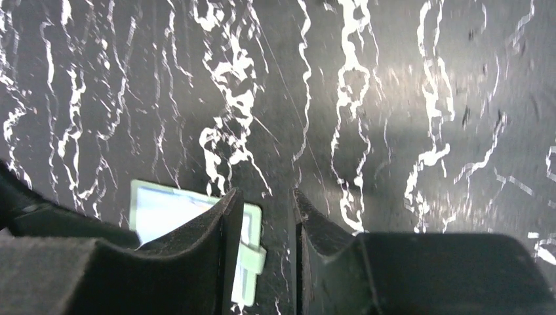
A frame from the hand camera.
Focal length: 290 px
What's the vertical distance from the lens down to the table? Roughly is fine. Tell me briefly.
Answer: It's 24 centimeters up.
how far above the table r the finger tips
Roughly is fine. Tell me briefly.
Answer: The drop is 11 centimeters.
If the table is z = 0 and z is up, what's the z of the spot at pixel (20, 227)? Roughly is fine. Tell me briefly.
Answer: Its height is 12 centimeters.
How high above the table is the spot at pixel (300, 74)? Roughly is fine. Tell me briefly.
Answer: Its height is 0 centimeters.
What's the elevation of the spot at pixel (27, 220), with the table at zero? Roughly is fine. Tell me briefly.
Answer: Its height is 12 centimeters.
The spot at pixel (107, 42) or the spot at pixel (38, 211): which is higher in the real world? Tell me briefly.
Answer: The spot at pixel (38, 211) is higher.
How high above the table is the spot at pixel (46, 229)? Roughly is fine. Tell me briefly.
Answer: It's 11 centimeters up.
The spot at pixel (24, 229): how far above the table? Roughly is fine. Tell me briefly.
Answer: Its height is 12 centimeters.
